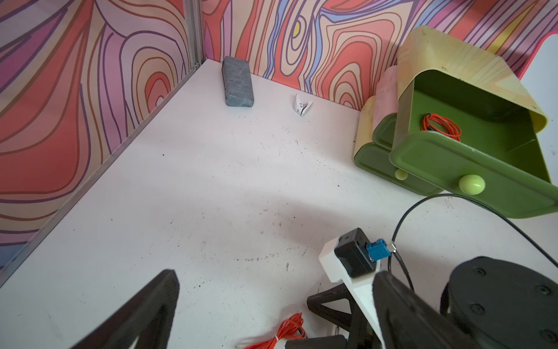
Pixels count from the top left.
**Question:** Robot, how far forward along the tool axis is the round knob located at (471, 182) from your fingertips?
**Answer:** around 0.144 metres

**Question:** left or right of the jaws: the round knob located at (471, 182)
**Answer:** right

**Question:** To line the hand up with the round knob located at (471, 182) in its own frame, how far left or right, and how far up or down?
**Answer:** right by 0.235 metres, down by 0.031 metres

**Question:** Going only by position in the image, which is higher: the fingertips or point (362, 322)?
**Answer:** the fingertips

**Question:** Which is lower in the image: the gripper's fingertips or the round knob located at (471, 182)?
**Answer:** the gripper's fingertips

